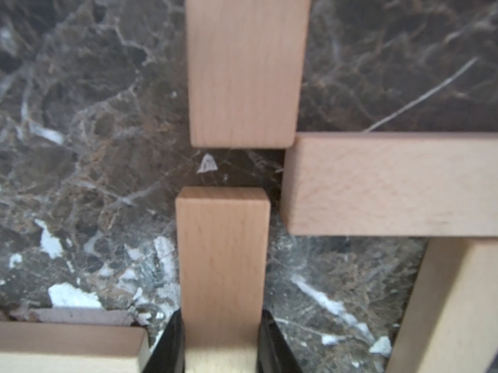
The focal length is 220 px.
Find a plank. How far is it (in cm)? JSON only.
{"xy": [245, 36], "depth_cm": 5.3}
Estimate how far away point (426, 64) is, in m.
0.067
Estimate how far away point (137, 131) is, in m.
0.075
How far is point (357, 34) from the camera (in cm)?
6.5
